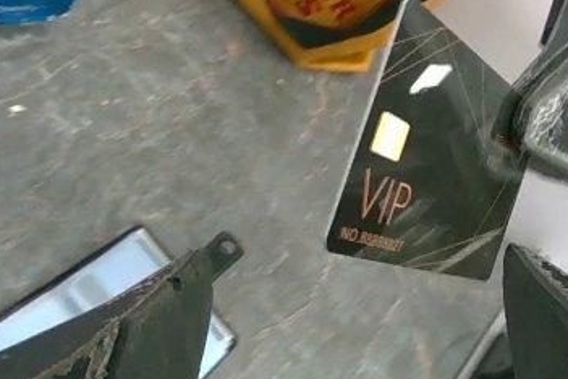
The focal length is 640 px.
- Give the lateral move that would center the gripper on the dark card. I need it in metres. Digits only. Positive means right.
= 0.018
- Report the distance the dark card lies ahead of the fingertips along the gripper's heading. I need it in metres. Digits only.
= 0.017
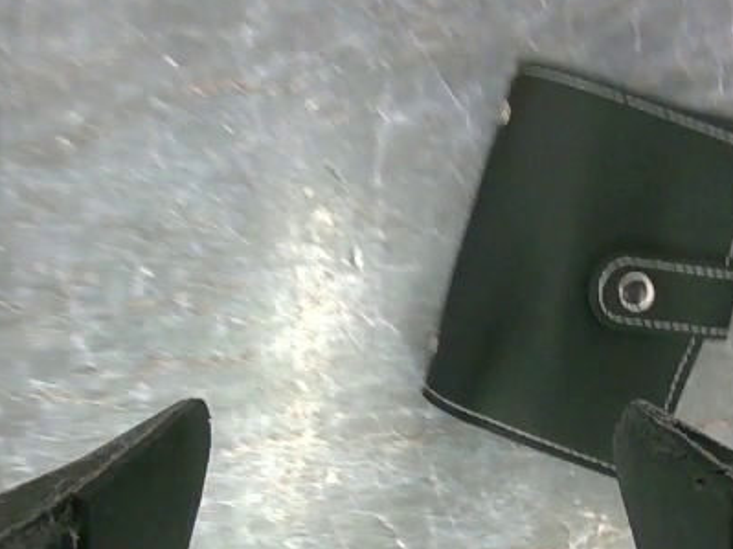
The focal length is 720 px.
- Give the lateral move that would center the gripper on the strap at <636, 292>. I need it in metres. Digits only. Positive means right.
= 0.064
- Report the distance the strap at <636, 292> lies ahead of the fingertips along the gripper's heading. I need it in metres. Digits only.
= 0.056
